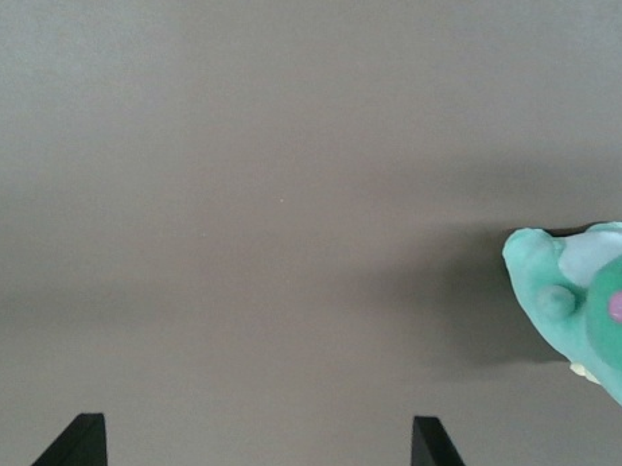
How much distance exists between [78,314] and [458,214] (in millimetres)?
330

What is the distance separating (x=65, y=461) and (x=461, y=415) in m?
0.42

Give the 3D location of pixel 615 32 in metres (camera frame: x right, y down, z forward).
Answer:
(0.226, -0.148, 0.389)

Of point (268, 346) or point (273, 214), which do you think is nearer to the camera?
point (273, 214)

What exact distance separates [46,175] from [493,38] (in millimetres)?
360

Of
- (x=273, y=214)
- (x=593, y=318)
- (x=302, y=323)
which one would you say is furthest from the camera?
(x=302, y=323)

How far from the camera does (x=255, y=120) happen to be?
401 mm

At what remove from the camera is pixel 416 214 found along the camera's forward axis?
42.4 cm

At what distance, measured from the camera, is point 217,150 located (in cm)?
40.6

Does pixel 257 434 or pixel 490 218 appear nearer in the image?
pixel 490 218

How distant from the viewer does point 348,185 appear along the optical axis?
1.364ft

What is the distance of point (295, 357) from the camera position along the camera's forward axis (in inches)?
17.97

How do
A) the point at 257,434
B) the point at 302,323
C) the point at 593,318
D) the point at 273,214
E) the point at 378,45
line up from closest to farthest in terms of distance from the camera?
the point at 593,318, the point at 378,45, the point at 273,214, the point at 302,323, the point at 257,434

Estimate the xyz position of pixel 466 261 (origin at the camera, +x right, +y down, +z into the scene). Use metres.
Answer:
(0.129, 0.024, 0.436)

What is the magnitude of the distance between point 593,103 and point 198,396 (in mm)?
407

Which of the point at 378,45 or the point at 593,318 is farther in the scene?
the point at 378,45

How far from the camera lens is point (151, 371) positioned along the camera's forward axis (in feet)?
1.50

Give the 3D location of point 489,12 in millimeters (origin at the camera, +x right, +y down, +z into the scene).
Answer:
(130, -161, 384)

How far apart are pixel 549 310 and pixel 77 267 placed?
366mm

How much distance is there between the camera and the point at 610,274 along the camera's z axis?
1.001ft

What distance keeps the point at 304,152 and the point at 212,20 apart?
0.388 ft

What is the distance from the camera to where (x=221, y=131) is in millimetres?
402

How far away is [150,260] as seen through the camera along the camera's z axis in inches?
16.89
